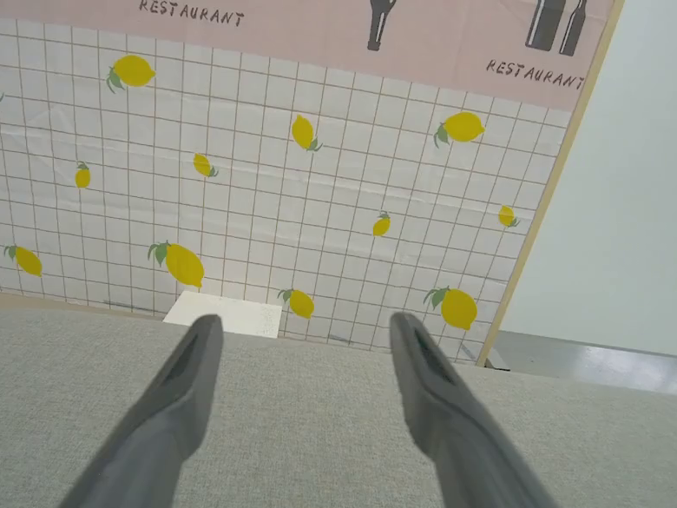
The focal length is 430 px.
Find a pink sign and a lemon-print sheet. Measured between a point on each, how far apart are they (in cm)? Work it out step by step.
Pink sign: at (508, 49), depth ~ 68.6 cm
Lemon-print sheet: at (153, 168), depth ~ 80.2 cm
Offset in the image plane ~ 63.4 cm
Depth offset = 80.2 - 68.6 = 11.6 cm
Total distance = sqrt(offset in the image plane**2 + depth offset**2) = sqrt(63.4**2 + 11.6**2) = 64.5 cm
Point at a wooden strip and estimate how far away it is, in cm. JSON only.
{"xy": [592, 72], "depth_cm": 68.9}
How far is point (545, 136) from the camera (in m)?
0.74
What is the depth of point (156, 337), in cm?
38.3
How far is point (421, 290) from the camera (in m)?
0.88
